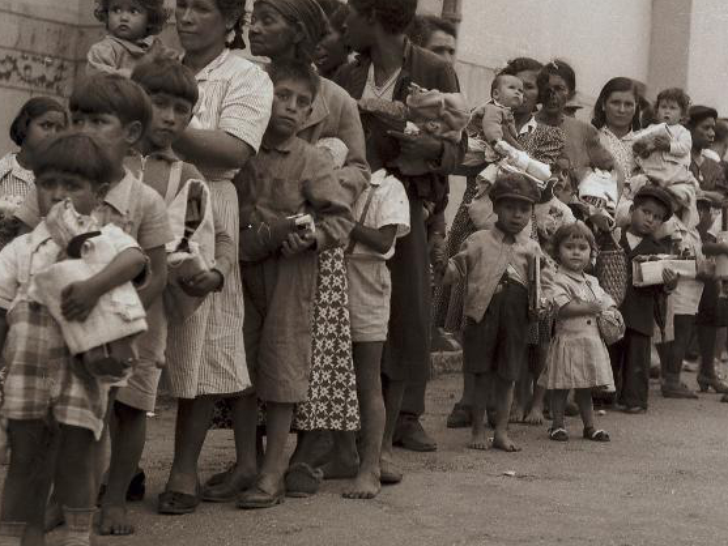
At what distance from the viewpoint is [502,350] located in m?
7.17

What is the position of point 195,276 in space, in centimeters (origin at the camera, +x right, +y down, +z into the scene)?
(-53, 1, 486)

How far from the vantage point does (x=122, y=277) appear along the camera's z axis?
4.29 meters

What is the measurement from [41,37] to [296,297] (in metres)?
5.67

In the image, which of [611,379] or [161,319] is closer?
[161,319]

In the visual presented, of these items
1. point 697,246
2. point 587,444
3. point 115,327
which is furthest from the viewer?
point 697,246

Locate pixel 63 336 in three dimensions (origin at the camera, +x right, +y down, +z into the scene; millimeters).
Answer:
(-829, 174, 4268)

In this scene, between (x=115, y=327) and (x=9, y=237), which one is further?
(x=9, y=237)

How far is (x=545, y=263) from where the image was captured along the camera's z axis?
7.51 meters

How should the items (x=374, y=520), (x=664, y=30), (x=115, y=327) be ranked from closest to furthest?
1. (x=115, y=327)
2. (x=374, y=520)
3. (x=664, y=30)

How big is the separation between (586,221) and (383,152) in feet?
8.19

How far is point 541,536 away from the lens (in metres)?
5.24

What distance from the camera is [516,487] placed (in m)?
6.15

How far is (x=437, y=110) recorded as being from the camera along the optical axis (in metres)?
6.02

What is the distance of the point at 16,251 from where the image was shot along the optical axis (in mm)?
4381

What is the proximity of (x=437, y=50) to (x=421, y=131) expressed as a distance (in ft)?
5.44

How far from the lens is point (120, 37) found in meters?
6.22

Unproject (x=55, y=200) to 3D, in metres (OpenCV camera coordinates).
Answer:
(-0.88, -0.21, 4.40)

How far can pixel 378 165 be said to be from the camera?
20.1 ft

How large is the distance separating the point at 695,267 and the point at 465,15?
4.13 meters

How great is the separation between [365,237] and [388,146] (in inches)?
18.4

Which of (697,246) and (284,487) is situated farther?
(697,246)

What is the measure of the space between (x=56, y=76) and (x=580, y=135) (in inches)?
155
